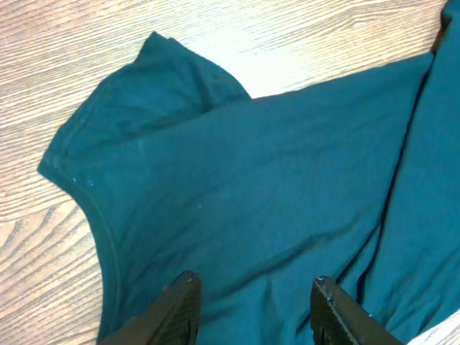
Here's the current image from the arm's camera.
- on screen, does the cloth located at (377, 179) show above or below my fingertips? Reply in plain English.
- The cloth located at (377, 179) appears above the fingertips in the camera image.
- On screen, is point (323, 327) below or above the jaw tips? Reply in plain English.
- In the 2D image, point (323, 327) is below the jaw tips.
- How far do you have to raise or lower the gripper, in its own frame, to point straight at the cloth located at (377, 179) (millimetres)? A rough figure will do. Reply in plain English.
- You'd move 91 mm down.
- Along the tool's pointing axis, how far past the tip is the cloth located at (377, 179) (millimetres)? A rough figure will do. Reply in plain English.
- I'd say 253 mm.
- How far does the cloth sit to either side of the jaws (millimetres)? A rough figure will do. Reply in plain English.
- Estimate: 136 mm right.
